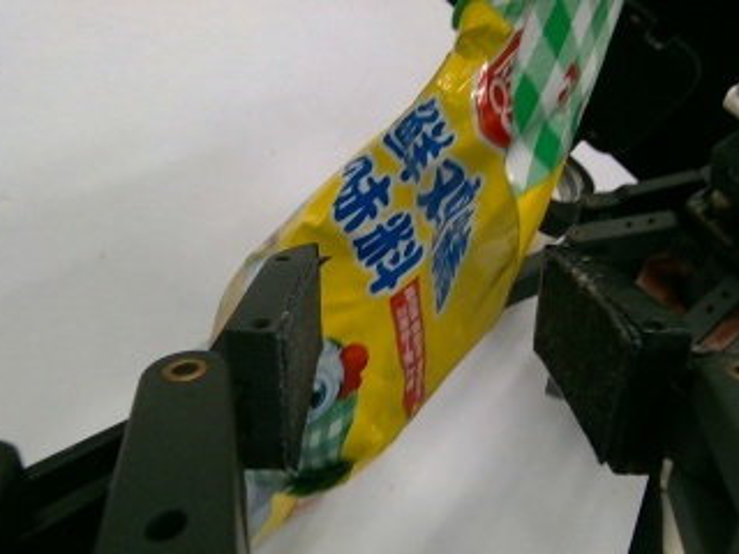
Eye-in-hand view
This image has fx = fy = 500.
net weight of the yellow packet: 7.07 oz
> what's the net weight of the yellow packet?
7.07 oz
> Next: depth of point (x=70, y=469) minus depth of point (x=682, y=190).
-17.2 centimetres.
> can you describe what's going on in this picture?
a yellow seasoning packet with blue chinese writing and a green checked pattern sits between two black gripper jaws. behind it is a plain white surface, with dark mechanical parts over on the right.
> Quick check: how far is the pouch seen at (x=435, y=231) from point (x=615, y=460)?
8.1 centimetres.
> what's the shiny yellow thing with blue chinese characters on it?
it's a packet of chicken-flavored seasoning.
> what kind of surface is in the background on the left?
a plain white surface
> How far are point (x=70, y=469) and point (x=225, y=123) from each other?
27.7 centimetres.
